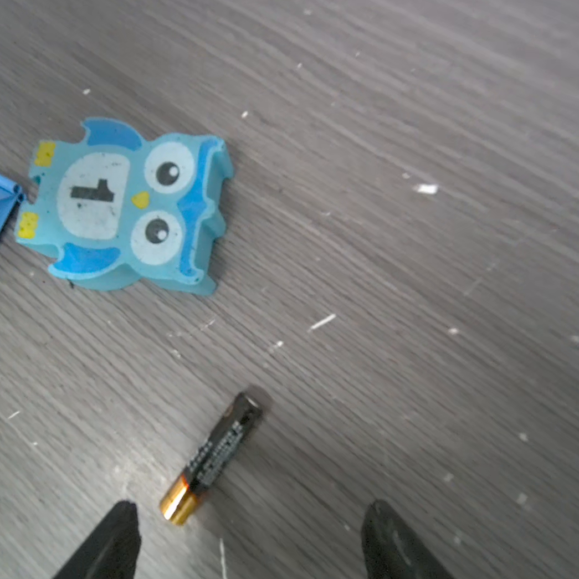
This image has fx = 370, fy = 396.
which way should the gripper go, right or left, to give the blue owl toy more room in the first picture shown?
right
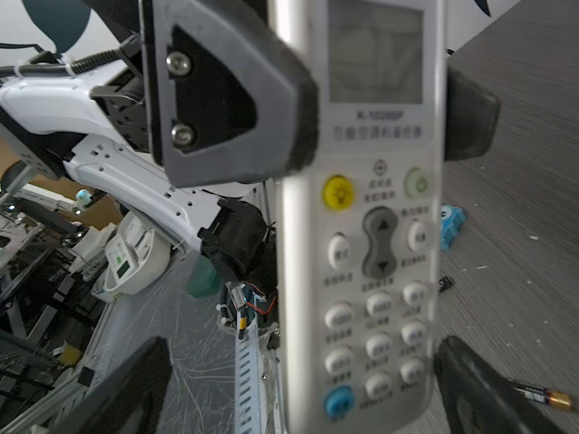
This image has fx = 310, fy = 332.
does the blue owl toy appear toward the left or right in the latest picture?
right
